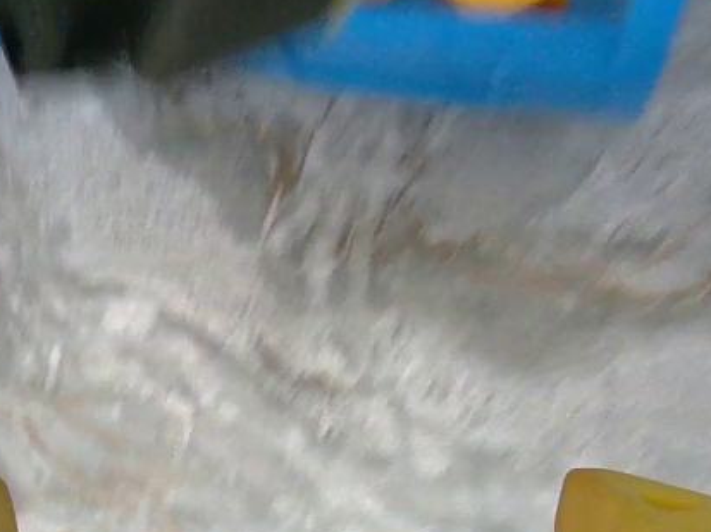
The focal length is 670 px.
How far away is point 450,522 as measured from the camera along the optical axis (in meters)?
0.224

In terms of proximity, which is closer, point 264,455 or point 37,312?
point 264,455

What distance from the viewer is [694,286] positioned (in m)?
0.222

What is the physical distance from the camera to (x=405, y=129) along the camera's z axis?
0.250 metres

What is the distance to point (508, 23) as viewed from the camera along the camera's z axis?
0.625 feet

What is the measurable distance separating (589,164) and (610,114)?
19mm

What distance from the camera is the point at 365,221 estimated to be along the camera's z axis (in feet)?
0.809

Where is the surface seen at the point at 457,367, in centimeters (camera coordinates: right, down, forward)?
(3.3, 3.4, 23.2)

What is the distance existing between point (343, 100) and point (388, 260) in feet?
0.213

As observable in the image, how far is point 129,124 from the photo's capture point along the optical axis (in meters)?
0.274

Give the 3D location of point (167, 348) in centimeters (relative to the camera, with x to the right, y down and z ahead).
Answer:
(-7.2, 3.2, 25.3)

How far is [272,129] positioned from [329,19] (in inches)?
5.48

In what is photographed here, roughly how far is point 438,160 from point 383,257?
0.131ft

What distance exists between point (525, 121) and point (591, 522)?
0.579 feet

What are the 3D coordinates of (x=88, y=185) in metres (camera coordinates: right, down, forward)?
(-0.113, -0.034, 0.273)

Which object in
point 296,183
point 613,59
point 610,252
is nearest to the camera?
point 613,59

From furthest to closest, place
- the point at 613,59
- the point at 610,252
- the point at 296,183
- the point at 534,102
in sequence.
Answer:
1. the point at 296,183
2. the point at 610,252
3. the point at 534,102
4. the point at 613,59

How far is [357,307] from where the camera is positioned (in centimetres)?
24.2

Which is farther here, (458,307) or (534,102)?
(458,307)

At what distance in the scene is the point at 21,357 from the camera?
0.266 metres

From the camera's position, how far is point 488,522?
22.1 cm

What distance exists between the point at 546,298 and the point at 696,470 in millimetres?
66

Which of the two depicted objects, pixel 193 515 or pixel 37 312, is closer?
pixel 193 515
